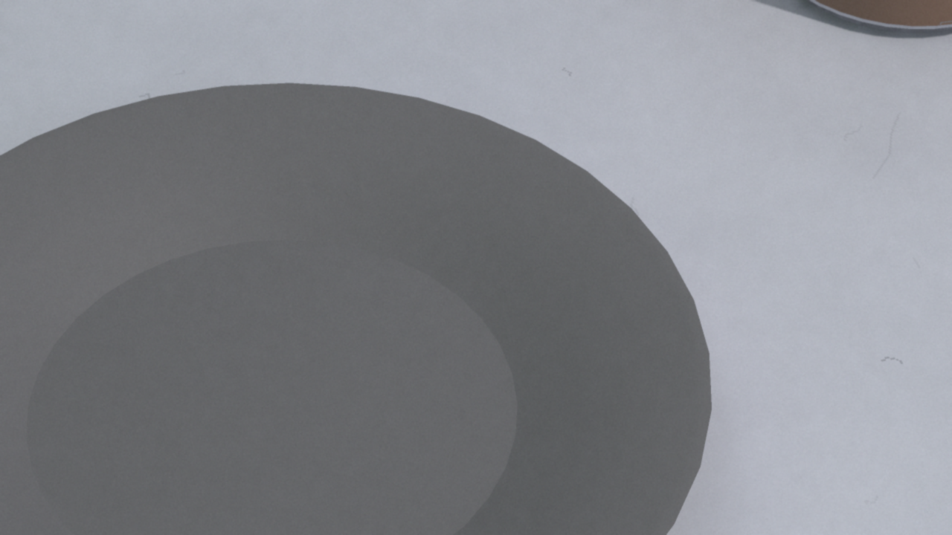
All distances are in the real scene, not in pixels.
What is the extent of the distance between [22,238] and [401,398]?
96mm

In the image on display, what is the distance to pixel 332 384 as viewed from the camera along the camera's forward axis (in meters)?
0.409

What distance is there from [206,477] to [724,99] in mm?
182

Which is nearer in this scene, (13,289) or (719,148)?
(13,289)

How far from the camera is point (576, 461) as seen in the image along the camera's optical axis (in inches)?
15.20

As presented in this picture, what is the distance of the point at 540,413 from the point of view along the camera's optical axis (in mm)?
401

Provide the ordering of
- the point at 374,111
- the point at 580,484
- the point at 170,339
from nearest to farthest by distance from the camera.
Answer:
the point at 580,484
the point at 170,339
the point at 374,111

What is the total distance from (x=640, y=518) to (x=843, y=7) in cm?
20.1

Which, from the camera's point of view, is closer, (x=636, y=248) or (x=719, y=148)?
(x=636, y=248)

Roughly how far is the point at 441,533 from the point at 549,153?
10.6 centimetres

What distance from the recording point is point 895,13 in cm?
50.8

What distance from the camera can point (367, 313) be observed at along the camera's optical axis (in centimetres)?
42.5

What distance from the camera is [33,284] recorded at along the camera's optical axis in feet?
1.383

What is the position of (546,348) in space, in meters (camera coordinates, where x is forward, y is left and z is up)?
(0.413, -0.015, -0.018)

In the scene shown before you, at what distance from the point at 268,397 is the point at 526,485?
0.199 ft

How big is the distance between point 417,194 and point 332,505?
91mm

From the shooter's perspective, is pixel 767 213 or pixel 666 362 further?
pixel 767 213

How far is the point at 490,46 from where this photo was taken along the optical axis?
1.662 feet

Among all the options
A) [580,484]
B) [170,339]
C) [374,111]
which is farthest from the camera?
[374,111]

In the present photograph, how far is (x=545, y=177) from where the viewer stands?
1.443ft

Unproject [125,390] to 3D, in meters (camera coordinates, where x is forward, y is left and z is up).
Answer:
(0.405, 0.076, -0.026)

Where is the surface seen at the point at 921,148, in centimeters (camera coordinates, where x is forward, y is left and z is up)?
(48.0, -11.4, 3.0)

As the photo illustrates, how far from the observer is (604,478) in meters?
0.379
